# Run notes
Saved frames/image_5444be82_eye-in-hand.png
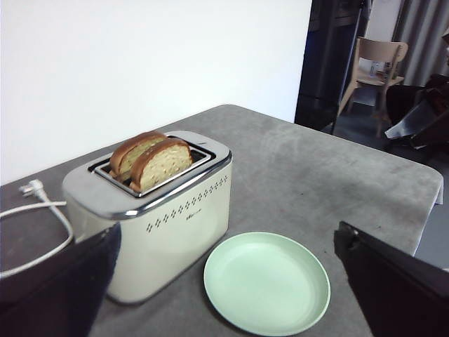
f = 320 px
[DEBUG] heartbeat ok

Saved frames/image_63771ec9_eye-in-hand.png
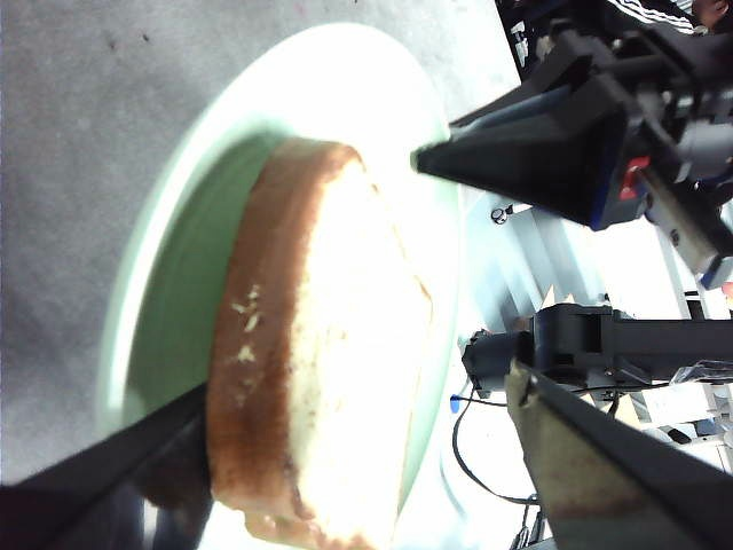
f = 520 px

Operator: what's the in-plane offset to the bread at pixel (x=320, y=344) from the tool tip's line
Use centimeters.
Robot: 1.1 cm to the left, 2.0 cm up
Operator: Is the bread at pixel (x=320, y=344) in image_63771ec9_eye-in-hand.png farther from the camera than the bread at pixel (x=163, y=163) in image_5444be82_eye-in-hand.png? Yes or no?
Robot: No
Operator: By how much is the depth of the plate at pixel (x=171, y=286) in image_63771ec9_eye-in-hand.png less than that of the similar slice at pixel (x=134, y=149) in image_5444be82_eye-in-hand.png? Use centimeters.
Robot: 35.2 cm
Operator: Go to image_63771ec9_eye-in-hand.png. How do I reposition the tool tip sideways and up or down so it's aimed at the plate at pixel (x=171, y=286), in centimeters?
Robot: 3.9 cm to the left, 3.4 cm up
